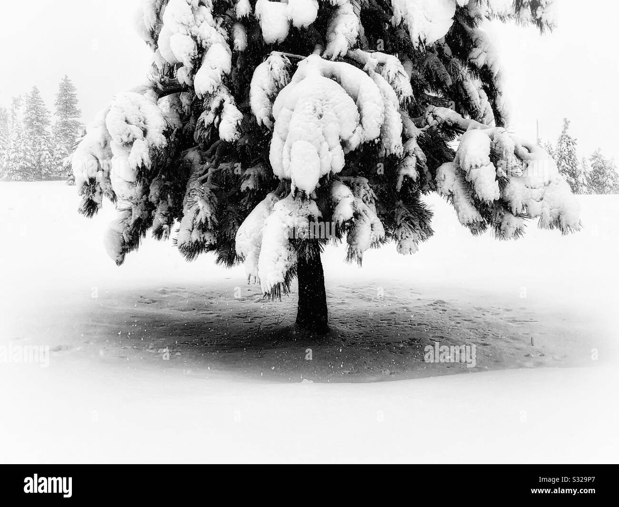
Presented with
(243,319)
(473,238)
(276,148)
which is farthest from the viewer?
(473,238)

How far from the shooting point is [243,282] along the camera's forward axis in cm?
1256

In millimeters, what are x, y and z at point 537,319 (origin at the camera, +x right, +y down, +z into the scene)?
(4072, 1183, 9156)

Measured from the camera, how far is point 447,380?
5730mm

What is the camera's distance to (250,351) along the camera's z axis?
7.33 meters

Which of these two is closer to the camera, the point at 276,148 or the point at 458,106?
the point at 276,148

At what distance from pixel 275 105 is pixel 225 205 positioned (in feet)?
5.35

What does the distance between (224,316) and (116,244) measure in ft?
9.77

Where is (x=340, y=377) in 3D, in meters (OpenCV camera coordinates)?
(0.39, 1.55, 6.43)

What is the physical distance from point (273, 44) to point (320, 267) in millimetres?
3271

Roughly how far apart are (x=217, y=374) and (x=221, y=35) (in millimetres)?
3962

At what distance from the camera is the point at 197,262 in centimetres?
1450

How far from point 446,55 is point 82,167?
195 inches

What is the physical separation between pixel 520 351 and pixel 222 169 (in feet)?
16.3

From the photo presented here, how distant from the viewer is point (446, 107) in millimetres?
6980

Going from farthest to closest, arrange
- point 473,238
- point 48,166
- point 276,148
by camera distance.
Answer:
point 48,166
point 473,238
point 276,148

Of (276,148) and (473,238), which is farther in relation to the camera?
(473,238)

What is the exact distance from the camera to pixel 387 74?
5.75 metres

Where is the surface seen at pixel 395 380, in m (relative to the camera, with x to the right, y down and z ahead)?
(1.06, 1.56, 6.30)

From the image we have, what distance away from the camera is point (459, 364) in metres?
6.88

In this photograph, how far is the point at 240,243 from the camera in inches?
218

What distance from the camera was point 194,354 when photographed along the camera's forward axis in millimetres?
7105

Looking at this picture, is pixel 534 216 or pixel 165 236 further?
pixel 165 236
